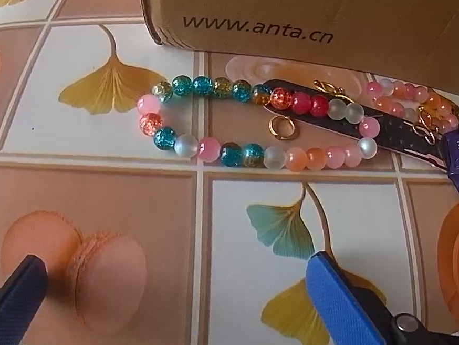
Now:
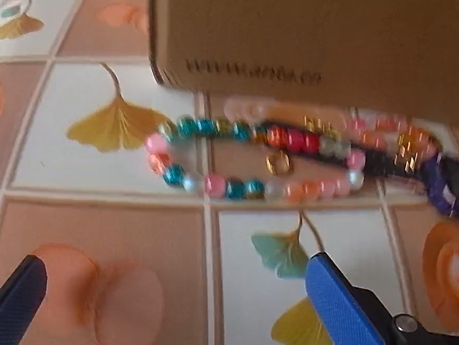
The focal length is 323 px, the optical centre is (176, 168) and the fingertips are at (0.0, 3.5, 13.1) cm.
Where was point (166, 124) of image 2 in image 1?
[160, 83]
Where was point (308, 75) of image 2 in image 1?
[318, 34]
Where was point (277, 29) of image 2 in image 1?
out of view
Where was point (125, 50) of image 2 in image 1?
[125, 10]
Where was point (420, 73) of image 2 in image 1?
[442, 38]
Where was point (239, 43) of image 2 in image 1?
out of view
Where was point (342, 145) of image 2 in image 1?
[354, 110]
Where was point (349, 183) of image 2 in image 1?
[361, 152]
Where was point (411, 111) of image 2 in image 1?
[433, 82]
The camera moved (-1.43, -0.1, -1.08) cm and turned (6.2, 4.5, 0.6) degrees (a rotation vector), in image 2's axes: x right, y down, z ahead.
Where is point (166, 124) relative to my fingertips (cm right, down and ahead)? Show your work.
Same point in image 1: (160, 83)
Lens distortion: small
With the camera's turn undone = (160, 83) rotated by (-6.2, -4.5, -0.6) degrees = (134, 119)
Disparity in x = 134 - 166 = -32 px
Pixels from centre = 134 - 176 = -42 px
Depth = (focal length · move right - pixels from centre · move ahead) / disparity = (323 · (-1.43) - (-42) · (-1.08)) / (-32) = (-461.89 - 45.36) / (-32) = -507.25 / (-32) = 15.9 cm
Right of the camera = (x - centre x) · depth / focal length = (166 - 176) · 15.9 / 323 = -0.5 cm
Down from the camera = (y - centre y) · depth / focal length = (124 - 168) · 15.9 / 323 = -2.2 cm
From the fingertips = (right, down, depth) - fingertips = (-0.5, -2.2, 15.9) - (0.0, 3.5, 13.1) = (-0.5, -5.7, 2.8) cm
If I closed now, would that point be between the fingertips? no
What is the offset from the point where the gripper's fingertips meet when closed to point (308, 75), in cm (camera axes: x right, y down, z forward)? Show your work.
Same point in image 1: (318, 34)
Lens distortion: too large to triangulate
Estimated depth ≈ 16.4 cm
Right of the camera ≈ 7.4 cm
Down from the camera ≈ -5.2 cm
From the fingertips = (right, down, depth) - fingertips = (7.4, -5.2, 16.4) - (0.0, 3.5, 13.1) = (7.4, -8.7, 3.3) cm
If I closed now, would that point be between the fingertips? no
